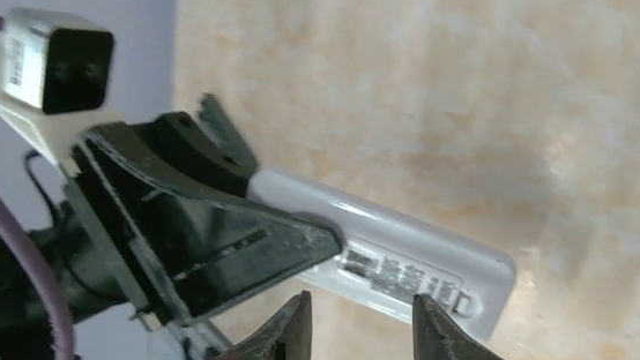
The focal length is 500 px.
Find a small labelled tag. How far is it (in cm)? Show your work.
Location: (403, 260)
Endpoints: (356, 301), (391, 209)
Size in pixels = √((391 − 356)² + (301 − 209)²) = 98 px
True size ≈ 4.7 cm
Depth = focal length × true size ÷ size in pixels = 500 × 4.7 ÷ 98 = 24.0 cm
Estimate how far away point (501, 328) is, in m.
0.298
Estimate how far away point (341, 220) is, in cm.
22.9
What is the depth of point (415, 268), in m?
0.224
